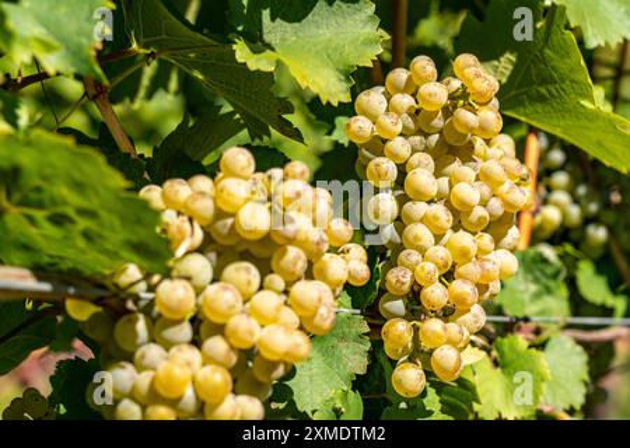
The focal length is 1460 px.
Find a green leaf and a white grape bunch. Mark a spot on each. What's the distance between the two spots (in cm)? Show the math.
Green leaf: pixel (332, 361), depth ≈ 65.1 cm
White grape bunch: pixel (438, 209), depth ≈ 64.2 cm
Difference across the image ≈ 8.3 cm
Depth difference = 65.1 - 64.2 = 0.9 cm
Distance = √(difference across the image² + depth difference²) = √(8.3² + 0.9²) = 8.3 cm
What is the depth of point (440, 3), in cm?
92.7
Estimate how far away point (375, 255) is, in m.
0.680
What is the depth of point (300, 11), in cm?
67.0
